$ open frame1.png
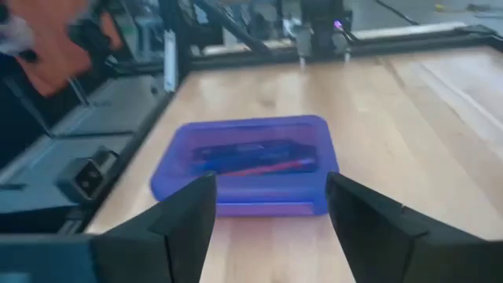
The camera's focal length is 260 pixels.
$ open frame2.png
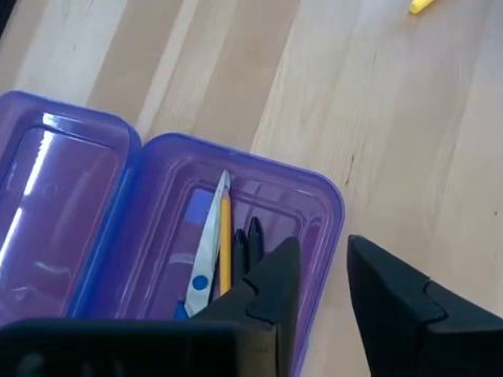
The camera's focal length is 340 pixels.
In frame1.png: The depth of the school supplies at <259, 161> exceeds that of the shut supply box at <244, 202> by 0.097 meters.
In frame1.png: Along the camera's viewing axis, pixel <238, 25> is 0.606 meters out.
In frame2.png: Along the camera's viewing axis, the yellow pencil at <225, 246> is 0.249 meters out.
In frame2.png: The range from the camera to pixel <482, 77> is 0.243 meters.
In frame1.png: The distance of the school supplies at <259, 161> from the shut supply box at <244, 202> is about 0.104 meters.
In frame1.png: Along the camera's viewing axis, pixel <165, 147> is 0.429 meters out.
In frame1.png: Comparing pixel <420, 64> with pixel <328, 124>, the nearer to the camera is pixel <328, 124>.
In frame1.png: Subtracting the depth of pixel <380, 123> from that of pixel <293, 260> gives -0.152 meters.
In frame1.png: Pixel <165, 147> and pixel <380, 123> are 0.352 meters apart.
